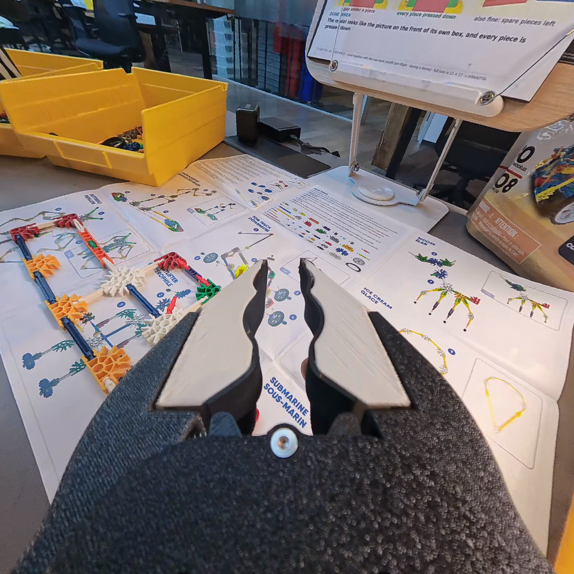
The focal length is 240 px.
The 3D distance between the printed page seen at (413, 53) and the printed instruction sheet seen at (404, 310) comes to 29.6 cm.
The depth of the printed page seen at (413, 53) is 27.7 cm.
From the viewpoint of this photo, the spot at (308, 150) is 56.3 cm away.
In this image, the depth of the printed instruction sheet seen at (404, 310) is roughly 25.0 cm.
